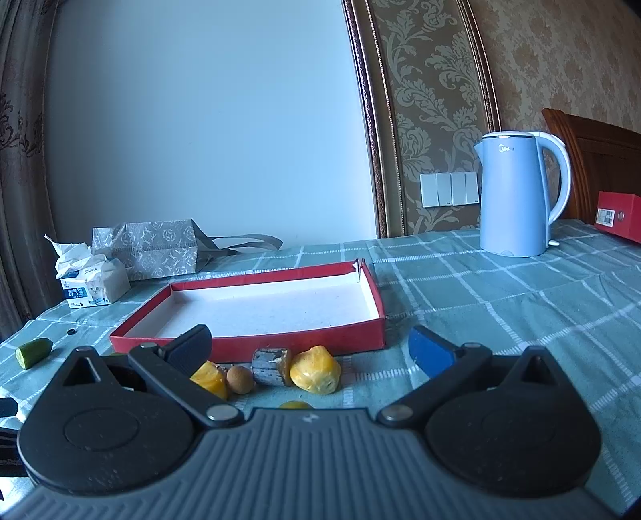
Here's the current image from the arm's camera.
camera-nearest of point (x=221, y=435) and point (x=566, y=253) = point (x=221, y=435)
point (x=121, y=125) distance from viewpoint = 82.6 cm
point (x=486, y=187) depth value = 49.8 cm
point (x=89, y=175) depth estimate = 87.3 cm
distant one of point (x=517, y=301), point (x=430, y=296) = point (x=430, y=296)
